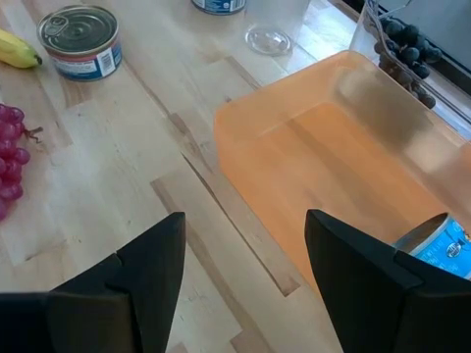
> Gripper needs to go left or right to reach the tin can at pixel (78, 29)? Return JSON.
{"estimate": "left"}
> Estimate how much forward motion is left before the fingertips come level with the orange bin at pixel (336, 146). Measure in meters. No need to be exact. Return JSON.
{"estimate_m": 0.24}
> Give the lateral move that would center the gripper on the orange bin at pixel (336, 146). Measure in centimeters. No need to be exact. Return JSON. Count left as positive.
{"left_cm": -11}
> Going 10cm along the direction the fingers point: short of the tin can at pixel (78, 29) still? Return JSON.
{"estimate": true}
